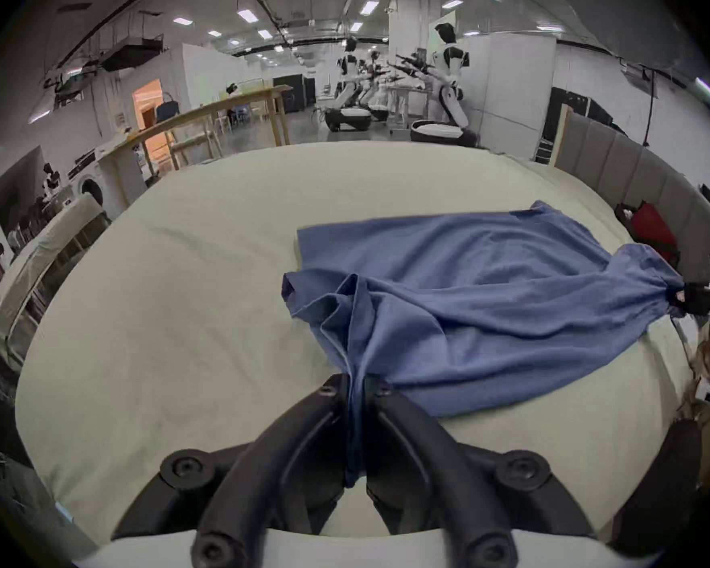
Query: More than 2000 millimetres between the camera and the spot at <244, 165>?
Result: no
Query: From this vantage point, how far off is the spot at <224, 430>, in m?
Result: Its depth is about 0.151 metres.
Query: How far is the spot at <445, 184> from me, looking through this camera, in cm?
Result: 48.9 centimetres.
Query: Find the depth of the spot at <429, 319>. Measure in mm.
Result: It's about 182 millimetres away.
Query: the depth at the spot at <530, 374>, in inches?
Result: That's 6.2 inches.
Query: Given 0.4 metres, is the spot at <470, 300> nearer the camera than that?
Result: yes
